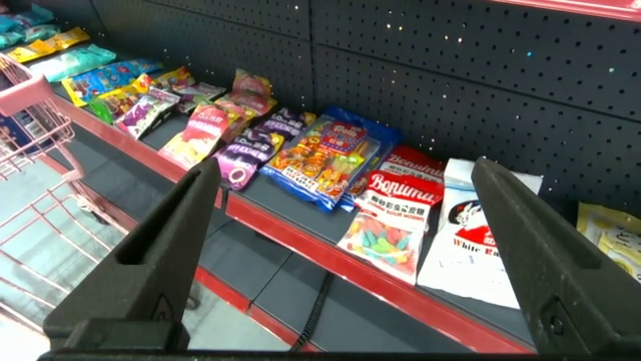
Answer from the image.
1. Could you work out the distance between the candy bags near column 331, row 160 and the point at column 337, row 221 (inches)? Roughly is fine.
~5 inches
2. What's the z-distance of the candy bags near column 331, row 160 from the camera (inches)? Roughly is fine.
~24 inches
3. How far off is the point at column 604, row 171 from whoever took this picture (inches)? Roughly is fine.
~21 inches
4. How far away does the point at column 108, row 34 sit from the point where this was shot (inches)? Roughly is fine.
~43 inches
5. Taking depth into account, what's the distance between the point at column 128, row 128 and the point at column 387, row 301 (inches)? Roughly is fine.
~26 inches
